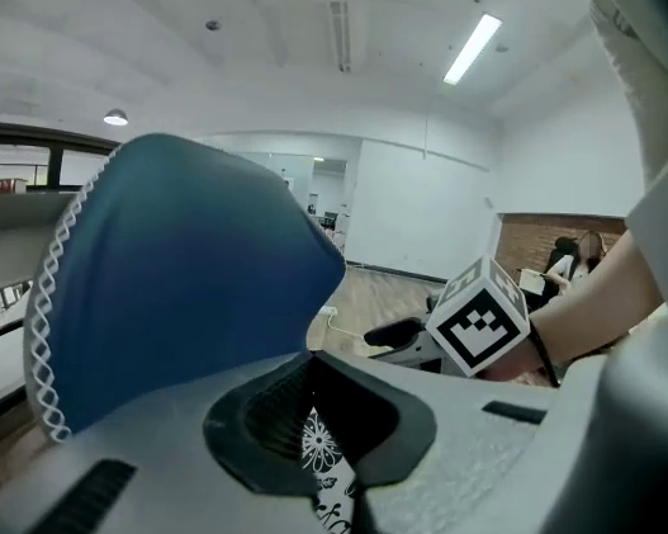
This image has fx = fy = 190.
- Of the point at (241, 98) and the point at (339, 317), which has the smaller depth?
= point at (339, 317)
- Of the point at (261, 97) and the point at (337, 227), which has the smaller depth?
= point at (261, 97)
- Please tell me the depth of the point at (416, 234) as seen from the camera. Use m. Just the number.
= 3.23
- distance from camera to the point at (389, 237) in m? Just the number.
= 3.27
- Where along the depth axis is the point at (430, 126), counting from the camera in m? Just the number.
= 2.69
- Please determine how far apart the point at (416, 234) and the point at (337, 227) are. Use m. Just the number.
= 1.84
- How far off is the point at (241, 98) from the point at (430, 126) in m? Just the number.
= 3.52
